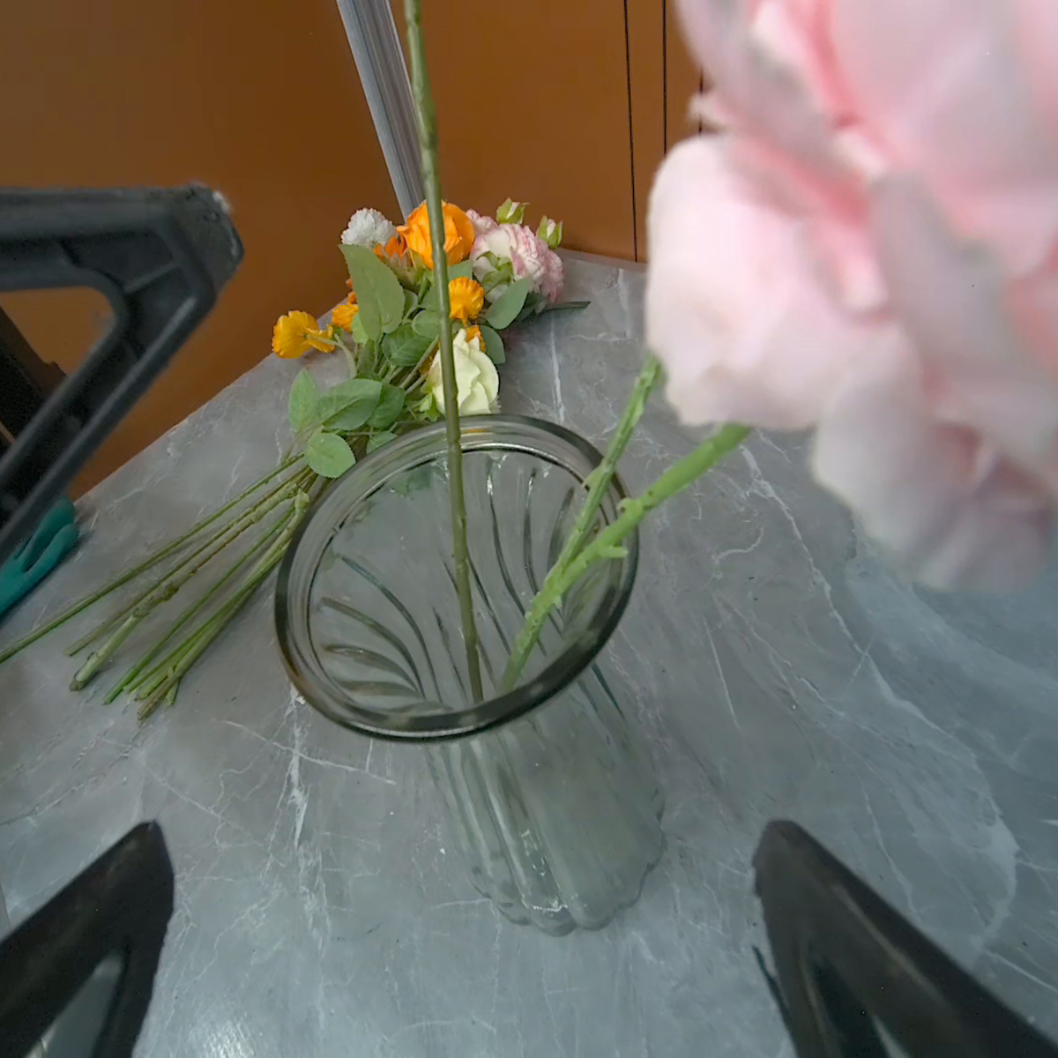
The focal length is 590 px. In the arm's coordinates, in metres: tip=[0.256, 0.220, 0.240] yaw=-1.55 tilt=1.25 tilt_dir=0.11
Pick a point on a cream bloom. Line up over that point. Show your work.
Cream bloom: pixel (473, 368)
Spot straight below the gripper: (602, 1033)
Error right in the image ≈ -0.040 m
Error up in the image ≈ 0.399 m
Image right, in the arm's axes = (cos(yaw), sin(yaw)) = (cos(-1.55), sin(-1.55)) = (0.021, -1.000)
Image up, in the arm's axes = (-sin(yaw), cos(yaw)) = (1.000, 0.021)
Move = error right × image right + error up × image up = -0.040 × (0.021, -1.000) + 0.399 × (1.000, 0.021) = (0.398, 0.048) m
New position = tip + move = (0.256, 0.220) + (0.398, 0.048) = (0.654, 0.268) m
Length of the move = √(0.398² + 0.048²) = 0.401 m
Lined up before moving (within 0.02 m)? 0.401 ≥ 0.02, so no
